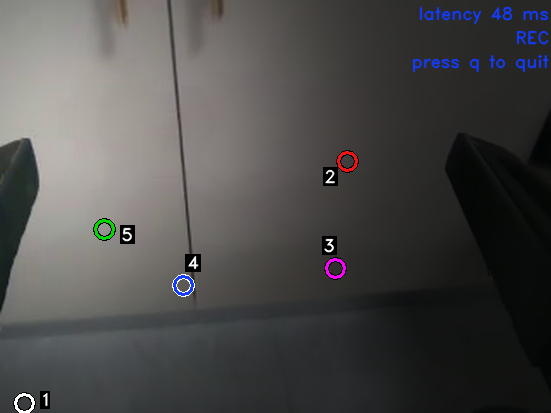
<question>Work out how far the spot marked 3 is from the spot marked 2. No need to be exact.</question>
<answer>The straight-line distance between the spot marked 3 and the spot marked 2 is 0.20 m.</answer>
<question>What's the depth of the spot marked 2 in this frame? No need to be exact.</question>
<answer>The image puts the spot marked 2 at a depth of 0.64 m.</answer>
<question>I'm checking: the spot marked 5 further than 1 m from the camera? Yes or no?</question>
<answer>no</answer>
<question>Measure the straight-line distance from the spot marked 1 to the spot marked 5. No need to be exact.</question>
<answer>In the real scene, the spot marked 1 and the spot marked 5 are separated by 0.29 m, point to point.</answer>
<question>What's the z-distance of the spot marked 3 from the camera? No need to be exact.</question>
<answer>The distance from the camera to the spot marked 3 comes out to 0.78 m.</answer>
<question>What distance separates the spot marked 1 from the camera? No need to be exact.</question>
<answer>Looking through the camera, the spot marked 1 is about 0.73 m away.</answer>
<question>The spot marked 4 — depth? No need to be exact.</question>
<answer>The estimated depth of the spot marked 4 from the camera is 0.77 m.</answer>
